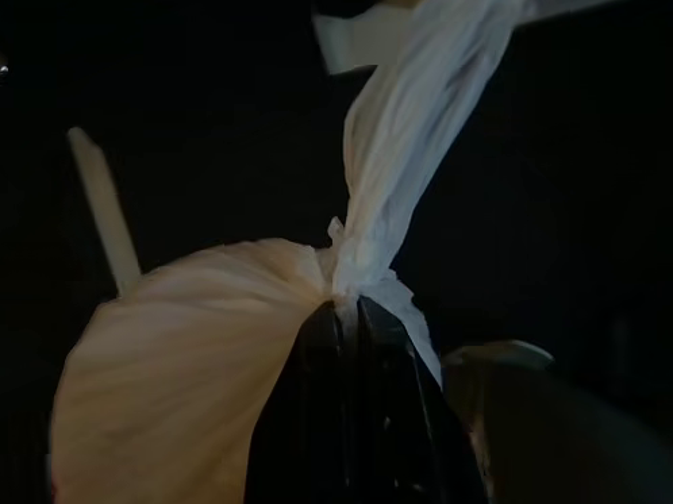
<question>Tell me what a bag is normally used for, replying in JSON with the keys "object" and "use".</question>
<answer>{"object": "bag", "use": "holding and carrying things"}</answer>
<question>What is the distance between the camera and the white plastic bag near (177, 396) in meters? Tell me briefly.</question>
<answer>Close to 0.12m.</answer>
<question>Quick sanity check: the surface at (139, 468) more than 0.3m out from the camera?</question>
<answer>no</answer>
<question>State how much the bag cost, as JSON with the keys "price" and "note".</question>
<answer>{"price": null, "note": "The photo doesn't show what the bag cost, so I can't tell."}</answer>
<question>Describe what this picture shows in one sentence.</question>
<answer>In a dark scene, a black gripper holds a pale, thin bag by its twisted neck, with a few dimly lit objects around it.</answer>
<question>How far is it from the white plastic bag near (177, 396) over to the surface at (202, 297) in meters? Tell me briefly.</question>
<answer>Around 0.02m.</answer>
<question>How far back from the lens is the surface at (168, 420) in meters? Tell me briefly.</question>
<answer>Around 0.12m.</answer>
